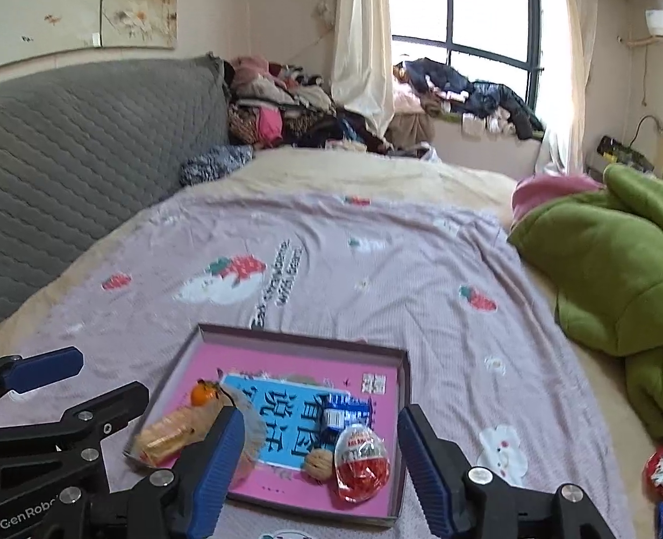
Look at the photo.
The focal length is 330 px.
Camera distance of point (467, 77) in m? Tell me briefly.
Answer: It's roughly 2.53 m from the lens.
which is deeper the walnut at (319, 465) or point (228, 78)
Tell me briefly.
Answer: Point (228, 78) is farther.
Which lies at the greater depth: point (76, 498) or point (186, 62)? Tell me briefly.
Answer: Point (186, 62) is further.
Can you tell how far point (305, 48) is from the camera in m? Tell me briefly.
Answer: 2.16 m or so.
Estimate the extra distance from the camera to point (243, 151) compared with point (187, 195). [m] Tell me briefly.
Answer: About 0.42 m further away.
